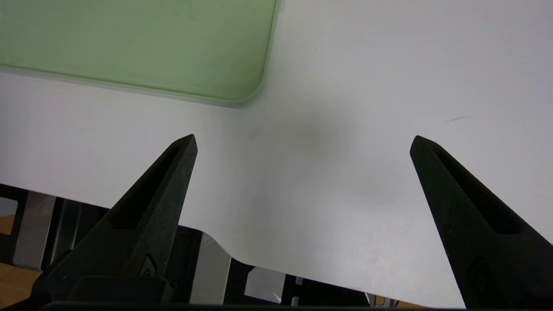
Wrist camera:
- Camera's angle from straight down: 9°
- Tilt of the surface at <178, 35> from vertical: 90°
